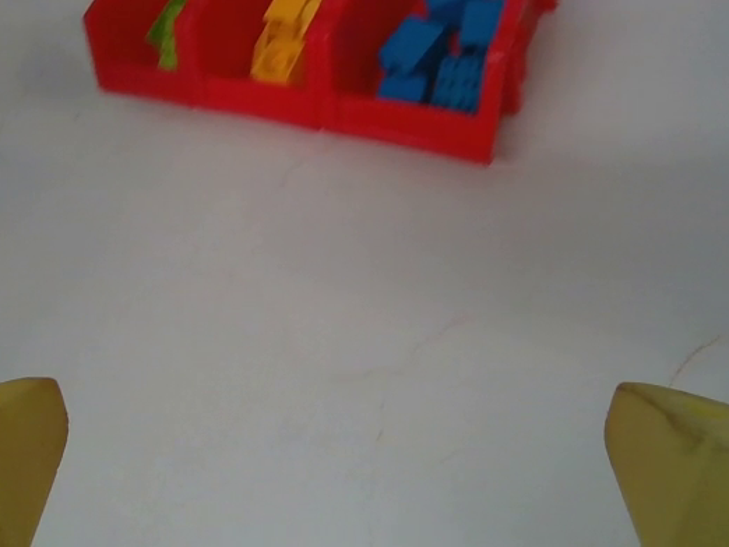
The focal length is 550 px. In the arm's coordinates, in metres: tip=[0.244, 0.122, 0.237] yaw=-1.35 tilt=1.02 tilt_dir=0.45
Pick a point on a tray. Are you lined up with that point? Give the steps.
Tray: at (401, 124)
Going straight down, the gripper lands at: (487, 480)
Error right in the image ≈ -0.023 m
Error up in the image ≈ 0.203 m
Image right, in the arm's axes = (cos(yaw), sin(yaw)) = (cos(-1.35), sin(-1.35)) = (0.219, -0.976)
Image up, in the arm's axes = (-sin(yaw), cos(yaw)) = (0.976, 0.219)
Move = error right * image right + error up * image up = -0.023 * (0.219, -0.976) + 0.203 * (0.976, 0.219) = (0.193, 0.067) m
Target = tip + move = (0.244, 0.122) + (0.193, 0.067) = (0.437, 0.189) m
Distance to move = sqrt(0.193^2 + 0.067^2) = 0.204 m
Lined up (within 0.02 m)? 0.204 >= 0.02, so no
